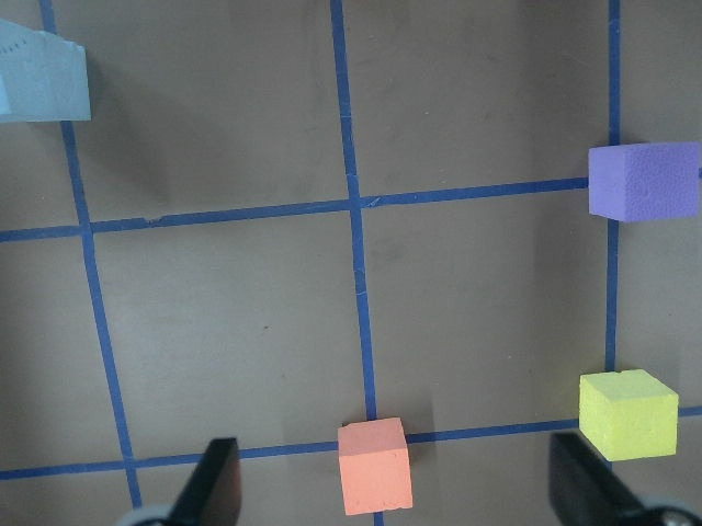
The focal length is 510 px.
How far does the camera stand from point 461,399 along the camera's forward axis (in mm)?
498

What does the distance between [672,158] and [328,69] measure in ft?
0.932

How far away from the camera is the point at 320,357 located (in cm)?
48.6

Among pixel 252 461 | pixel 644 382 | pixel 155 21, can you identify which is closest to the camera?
pixel 155 21

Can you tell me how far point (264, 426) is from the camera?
49.9 centimetres

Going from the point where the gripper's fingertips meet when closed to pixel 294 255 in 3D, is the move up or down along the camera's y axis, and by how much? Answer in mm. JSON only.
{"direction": "up", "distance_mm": 64}

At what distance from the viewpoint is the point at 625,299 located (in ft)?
1.578

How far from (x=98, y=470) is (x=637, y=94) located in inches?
24.30

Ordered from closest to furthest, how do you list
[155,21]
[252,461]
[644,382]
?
1. [155,21]
2. [644,382]
3. [252,461]

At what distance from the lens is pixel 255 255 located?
46.6 centimetres

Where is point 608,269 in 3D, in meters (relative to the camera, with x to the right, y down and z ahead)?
(0.237, 0.006, 0.475)

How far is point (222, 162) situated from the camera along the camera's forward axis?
17.69 inches

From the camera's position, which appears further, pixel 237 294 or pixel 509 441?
pixel 509 441

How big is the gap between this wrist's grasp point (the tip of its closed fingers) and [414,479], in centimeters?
39.1

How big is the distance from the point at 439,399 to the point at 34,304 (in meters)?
0.392

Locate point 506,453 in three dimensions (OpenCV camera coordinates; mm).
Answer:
(153, 190, 510)

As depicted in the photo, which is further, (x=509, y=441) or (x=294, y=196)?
(x=509, y=441)

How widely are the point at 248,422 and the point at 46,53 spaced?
1.175ft

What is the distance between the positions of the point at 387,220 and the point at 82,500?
41.4cm

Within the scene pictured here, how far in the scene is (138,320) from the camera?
47.6 cm

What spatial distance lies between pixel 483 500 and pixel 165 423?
32.8 centimetres

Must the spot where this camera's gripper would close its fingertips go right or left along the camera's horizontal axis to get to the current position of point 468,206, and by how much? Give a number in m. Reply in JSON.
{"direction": "right", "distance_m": 0.093}

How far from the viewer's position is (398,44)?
433 mm

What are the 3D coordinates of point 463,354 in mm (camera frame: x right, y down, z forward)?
(105, 88, 489)

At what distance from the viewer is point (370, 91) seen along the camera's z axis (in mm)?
440

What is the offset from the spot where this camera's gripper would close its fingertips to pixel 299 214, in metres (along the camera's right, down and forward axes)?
(-0.060, -0.102, 0.299)

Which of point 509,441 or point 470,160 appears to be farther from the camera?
point 509,441
